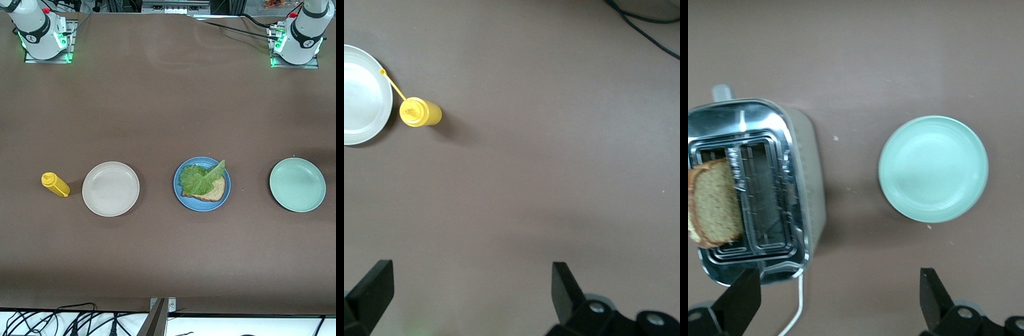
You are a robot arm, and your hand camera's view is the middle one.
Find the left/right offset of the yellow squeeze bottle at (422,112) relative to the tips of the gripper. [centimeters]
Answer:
10.0 cm to the left
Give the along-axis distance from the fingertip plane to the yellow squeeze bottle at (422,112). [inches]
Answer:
11.3 in
